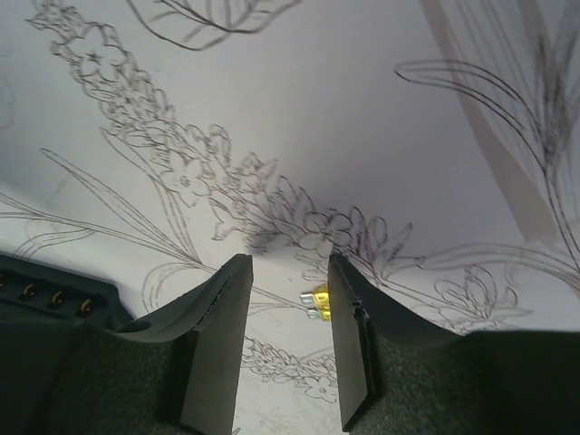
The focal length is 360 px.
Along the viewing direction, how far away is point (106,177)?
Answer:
15.1 cm.
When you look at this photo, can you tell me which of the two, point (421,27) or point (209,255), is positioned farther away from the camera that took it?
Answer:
Point (209,255).
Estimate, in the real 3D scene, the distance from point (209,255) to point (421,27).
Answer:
12.0 cm.
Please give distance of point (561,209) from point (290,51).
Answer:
10.9 cm.
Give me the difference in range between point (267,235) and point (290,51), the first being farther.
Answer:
3.5 cm.
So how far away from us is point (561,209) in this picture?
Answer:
12.5 cm.
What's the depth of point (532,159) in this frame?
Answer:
11.9 cm.
